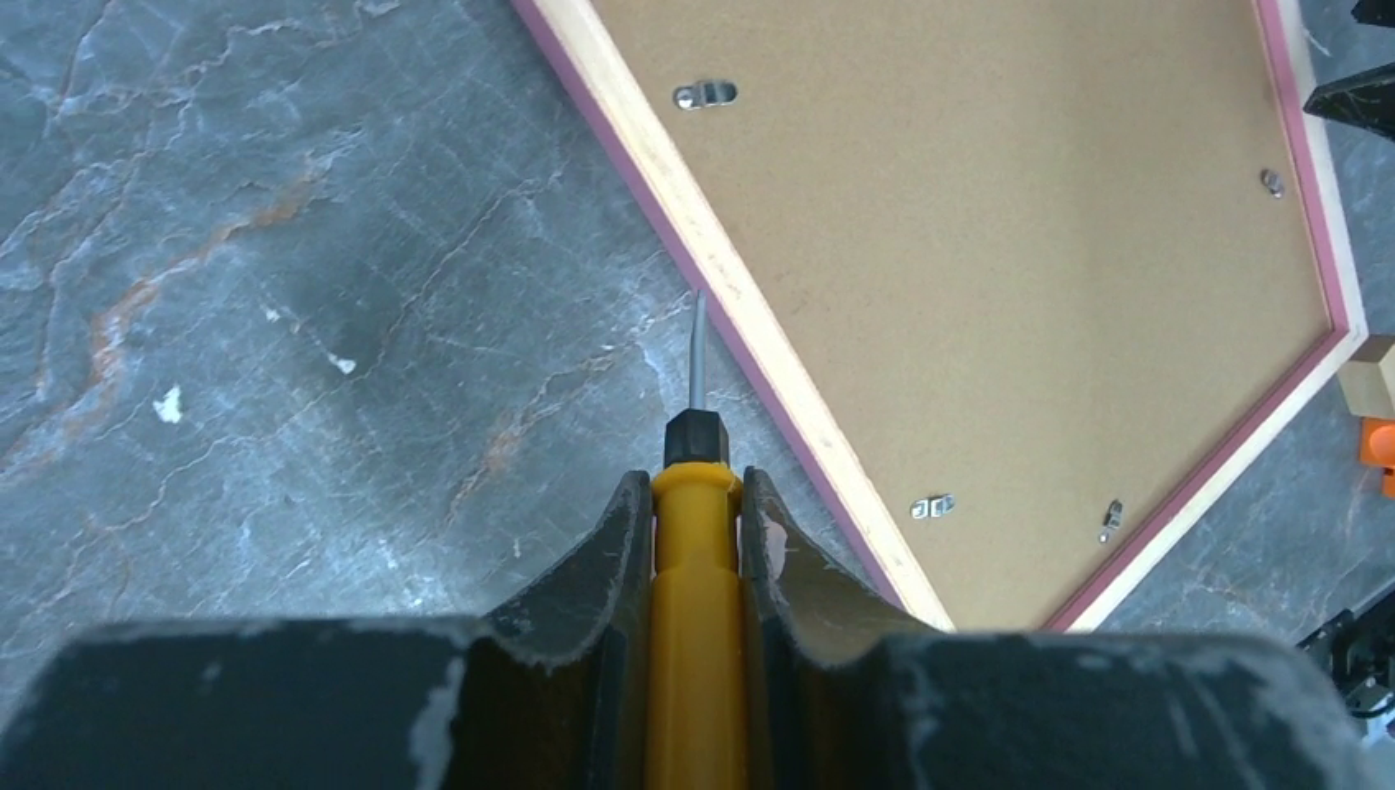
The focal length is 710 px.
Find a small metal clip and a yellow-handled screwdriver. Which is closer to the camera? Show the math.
Small metal clip: at (714, 91), depth ≈ 24.8 cm
Yellow-handled screwdriver: at (695, 752), depth ≈ 8.3 cm
Depths: 8.3 < 24.8
Closer: yellow-handled screwdriver
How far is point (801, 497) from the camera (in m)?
0.30
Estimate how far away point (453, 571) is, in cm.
24.7
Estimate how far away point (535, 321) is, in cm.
24.4
